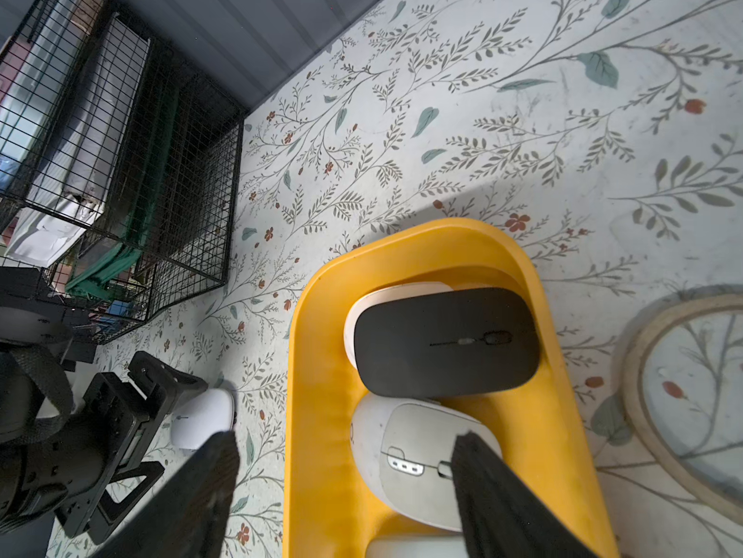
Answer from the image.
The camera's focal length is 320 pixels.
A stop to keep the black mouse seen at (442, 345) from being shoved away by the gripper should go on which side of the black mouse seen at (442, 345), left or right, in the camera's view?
Right
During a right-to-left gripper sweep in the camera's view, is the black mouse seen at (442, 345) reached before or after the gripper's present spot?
Before
